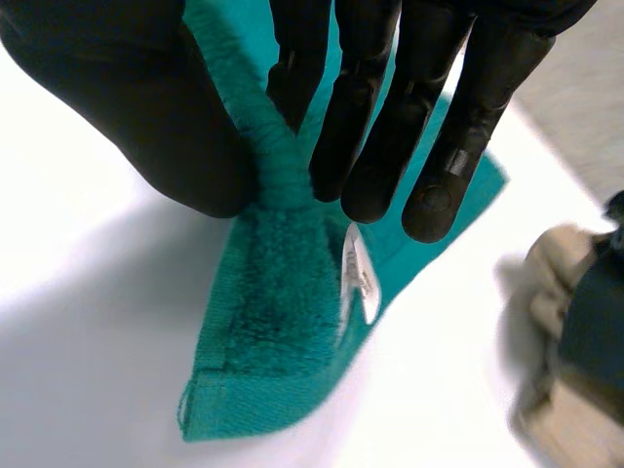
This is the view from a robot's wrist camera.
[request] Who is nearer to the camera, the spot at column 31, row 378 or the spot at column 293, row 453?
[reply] For the spot at column 31, row 378 versus the spot at column 293, row 453, closer to the camera is the spot at column 31, row 378.
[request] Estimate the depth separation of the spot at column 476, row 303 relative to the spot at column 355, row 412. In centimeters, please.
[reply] The distance from the camera to the spot at column 476, row 303 minus the distance to the spot at column 355, row 412 comes out to 9.4 centimeters.
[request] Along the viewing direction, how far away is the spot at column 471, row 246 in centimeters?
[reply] In this image, the depth of the spot at column 471, row 246 is roughly 30.6 centimeters.
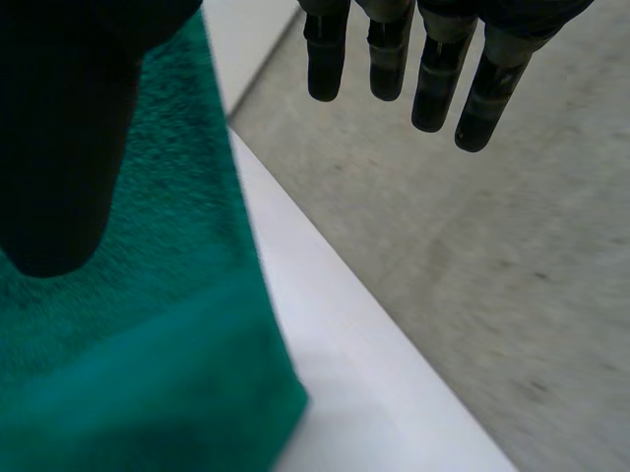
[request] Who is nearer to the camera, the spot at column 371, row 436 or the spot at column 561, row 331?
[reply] For the spot at column 371, row 436 versus the spot at column 561, row 331, closer to the camera is the spot at column 371, row 436.
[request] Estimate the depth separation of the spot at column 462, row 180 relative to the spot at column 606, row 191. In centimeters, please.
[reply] The distance from the camera to the spot at column 462, row 180 minus the distance to the spot at column 606, row 191 comes out to 10.7 centimeters.
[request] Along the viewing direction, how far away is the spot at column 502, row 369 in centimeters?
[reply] In this image, the depth of the spot at column 502, row 369 is roughly 43.2 centimeters.
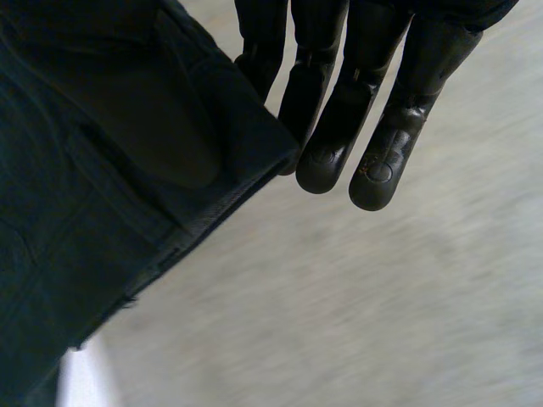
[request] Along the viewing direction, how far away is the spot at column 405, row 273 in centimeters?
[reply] In this image, the depth of the spot at column 405, row 273 is roughly 52.7 centimeters.
